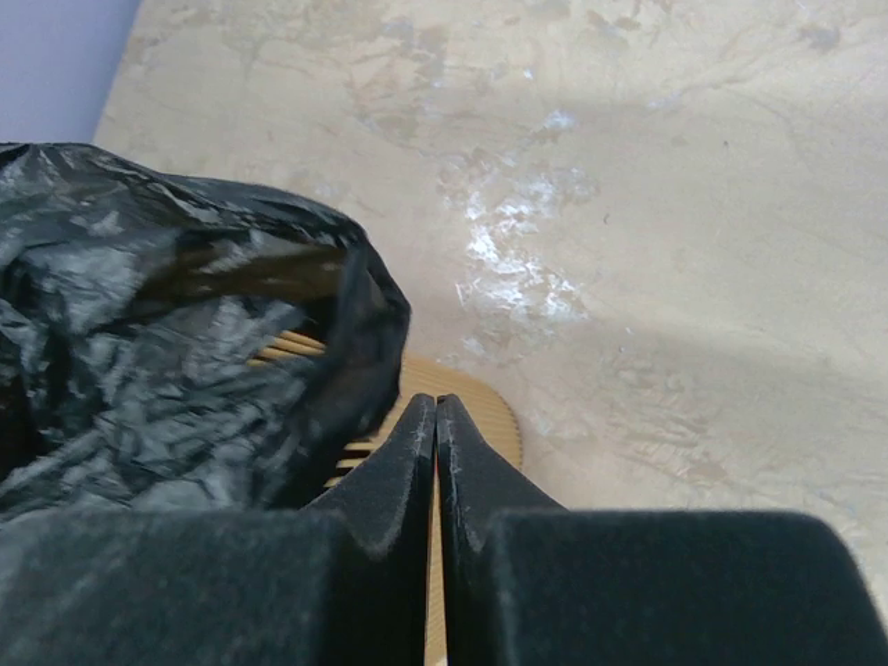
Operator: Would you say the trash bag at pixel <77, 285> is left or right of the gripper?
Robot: Left
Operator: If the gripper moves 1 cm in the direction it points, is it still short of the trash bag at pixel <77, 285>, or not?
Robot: Yes
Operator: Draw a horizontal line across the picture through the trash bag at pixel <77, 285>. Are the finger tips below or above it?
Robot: Below
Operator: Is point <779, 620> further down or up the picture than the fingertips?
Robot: Down
